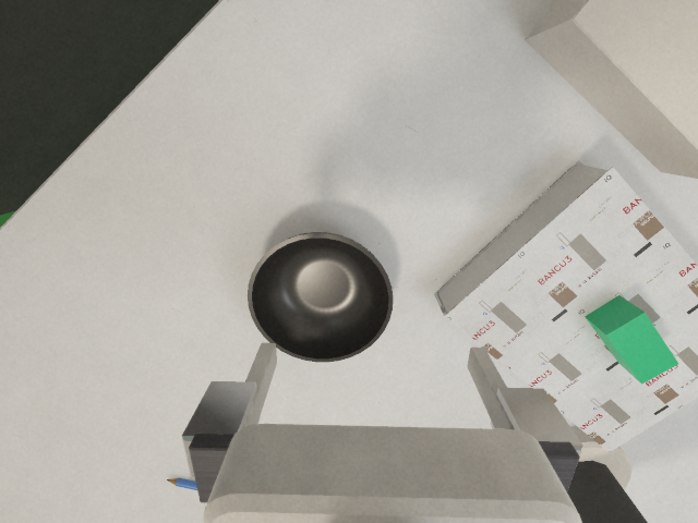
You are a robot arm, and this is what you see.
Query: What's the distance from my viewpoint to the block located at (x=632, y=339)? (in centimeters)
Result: Roughly 22.1 centimeters from the viewpoint.
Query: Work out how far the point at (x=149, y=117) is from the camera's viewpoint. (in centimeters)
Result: The depth is 22.8 centimeters.
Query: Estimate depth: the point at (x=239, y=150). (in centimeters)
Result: Approximately 23.5 centimeters.
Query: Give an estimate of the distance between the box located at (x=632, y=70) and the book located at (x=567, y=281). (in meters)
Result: The distance is about 0.121 meters.
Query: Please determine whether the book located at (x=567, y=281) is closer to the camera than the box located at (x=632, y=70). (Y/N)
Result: N
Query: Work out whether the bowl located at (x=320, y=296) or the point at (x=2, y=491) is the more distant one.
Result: the point at (x=2, y=491)
